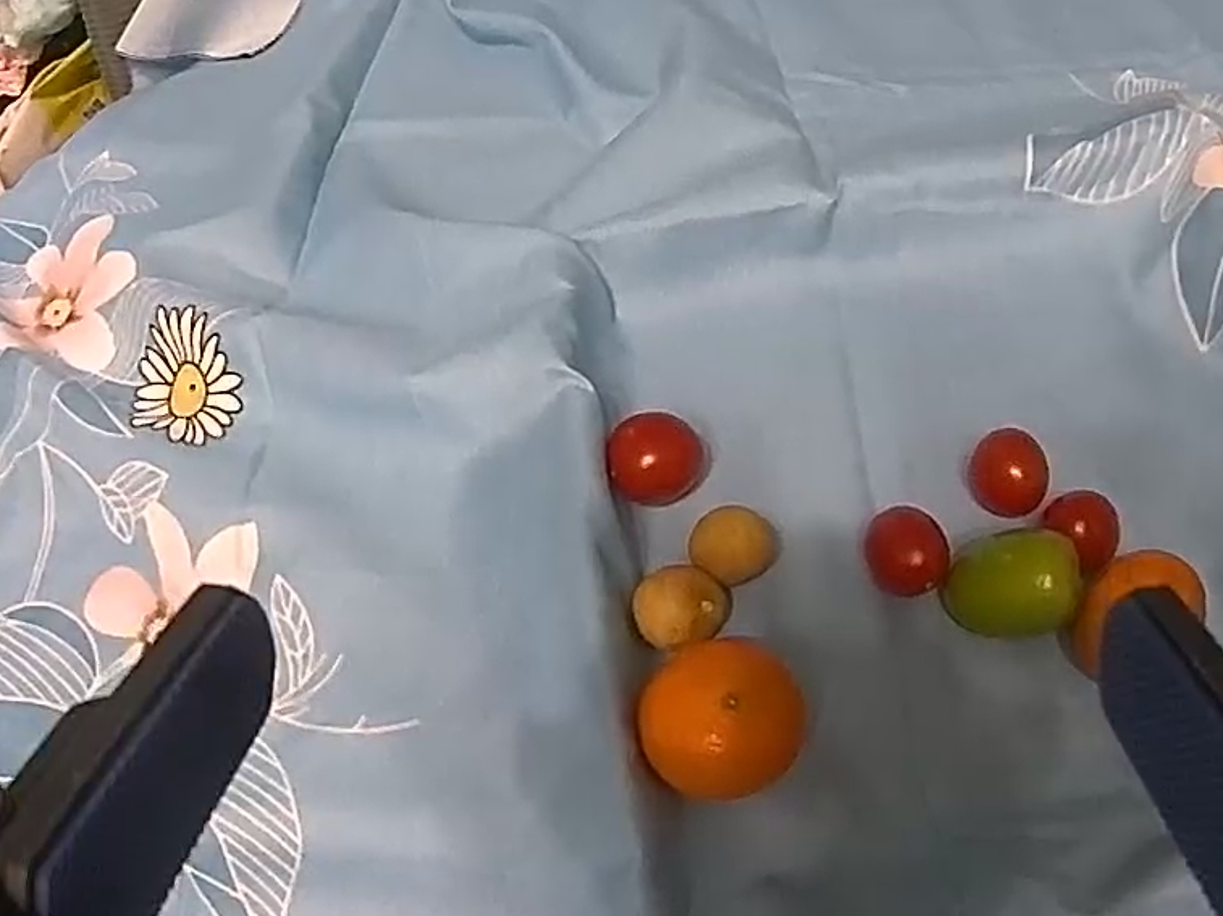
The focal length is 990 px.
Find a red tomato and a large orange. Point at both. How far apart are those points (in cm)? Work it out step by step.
Red tomato: pixel (655, 456), depth ≈ 31.8 cm
Large orange: pixel (726, 719), depth ≈ 23.9 cm
Offset in the image plane ≈ 6.2 cm
Depth offset = 31.8 - 23.9 = 7.9 cm
Straight-line distance = √(offset in the image plane² + depth offset²) = √(6.2² + 7.9²) = 10.0 cm
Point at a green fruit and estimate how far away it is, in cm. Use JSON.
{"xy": [1013, 587], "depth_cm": 26.6}
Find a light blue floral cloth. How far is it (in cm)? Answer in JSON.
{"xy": [554, 99], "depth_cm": 48.4}
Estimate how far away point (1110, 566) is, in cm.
26.2
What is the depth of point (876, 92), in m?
0.466
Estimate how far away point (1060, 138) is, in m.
0.398
